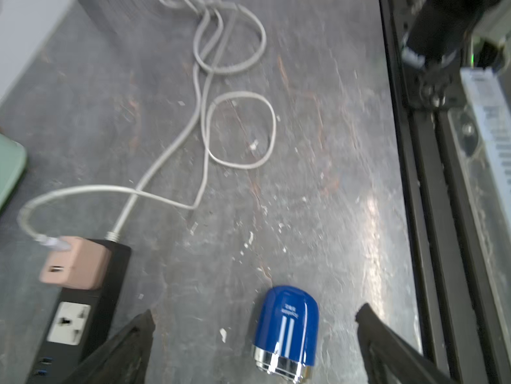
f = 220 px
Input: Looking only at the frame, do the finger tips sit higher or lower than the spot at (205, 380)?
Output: higher
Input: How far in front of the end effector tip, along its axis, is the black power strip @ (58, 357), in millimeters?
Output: 61 mm
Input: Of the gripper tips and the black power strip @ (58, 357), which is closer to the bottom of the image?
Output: the black power strip @ (58, 357)
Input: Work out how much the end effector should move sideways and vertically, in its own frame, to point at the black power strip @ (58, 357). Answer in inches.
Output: 7.4 in to the left / 5.3 in down
